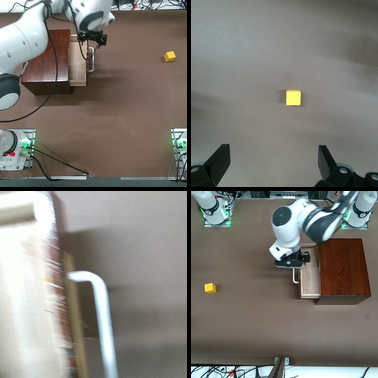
Question: Straight-line distance, the point at <127, 207> to the point at <183, 331> in m? Reply in plain English.
Answer: The actual distance between the point at <127, 207> and the point at <183, 331> is close to 0.203 meters.

Question: Tell me the distance from the viewpoint to the point at <127, 207>. [m] Reply in plain English.
Answer: The point at <127, 207> is at a depth of 0.382 meters.

Question: Is the point at <9, 219> in excess of 0.45 meters from the lens?
Answer: No.

Question: Let me know whether the point at <183, 331> is farther from the camera than 0.2 meters.
Answer: Yes.

Question: How far is the point at <119, 334> from me, looking through this camera in m? Reply in plain English.
Answer: The camera sees the point at <119, 334> at a depth of 0.405 meters.

Question: From where this photo was taken, how far away is the point at <140, 215> in m? Reply in plain English.
Answer: The distance from the camera to the point at <140, 215> is 0.381 meters.

Question: Tell me if the point at <55, 269> is beyond 0.09 meters from the camera.
Answer: Yes.

